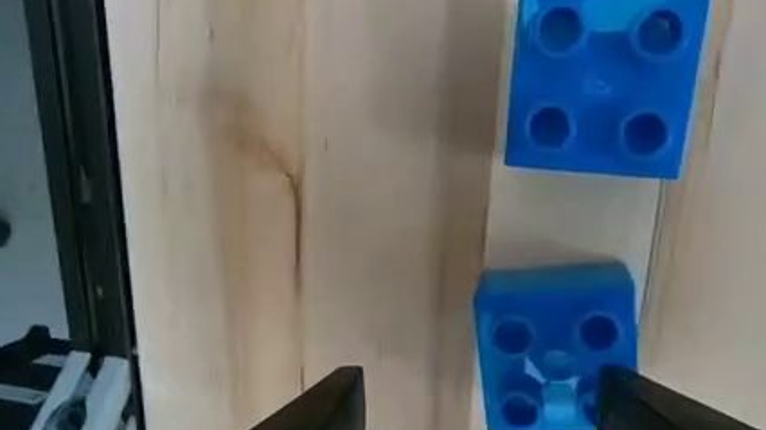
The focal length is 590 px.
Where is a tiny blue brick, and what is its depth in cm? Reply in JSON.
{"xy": [606, 45], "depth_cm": 9.7}
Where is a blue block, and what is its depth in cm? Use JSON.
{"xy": [554, 313], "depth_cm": 11.2}
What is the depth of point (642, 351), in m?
0.132
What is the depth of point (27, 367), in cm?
33.9
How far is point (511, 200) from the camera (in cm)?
12.8
